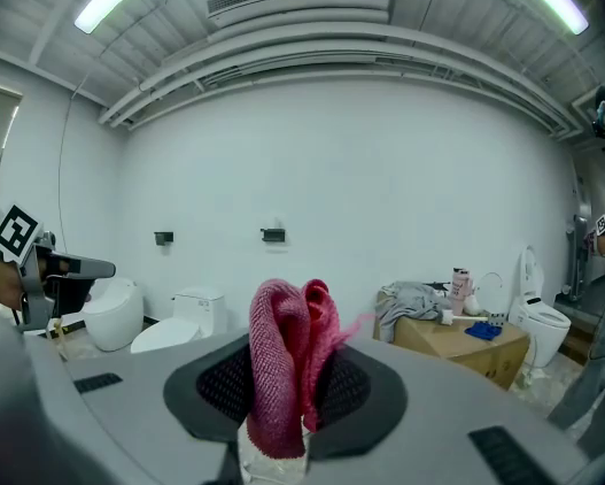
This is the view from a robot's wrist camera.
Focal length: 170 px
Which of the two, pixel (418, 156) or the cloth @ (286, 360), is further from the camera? The farther one is pixel (418, 156).
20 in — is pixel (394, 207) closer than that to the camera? no
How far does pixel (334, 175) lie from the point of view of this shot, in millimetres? 1205 mm from the camera.
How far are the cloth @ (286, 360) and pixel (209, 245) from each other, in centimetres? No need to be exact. ~148 cm
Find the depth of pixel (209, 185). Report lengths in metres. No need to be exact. Maybe 1.31 m.
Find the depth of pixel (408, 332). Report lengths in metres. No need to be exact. Close to 0.69 m.
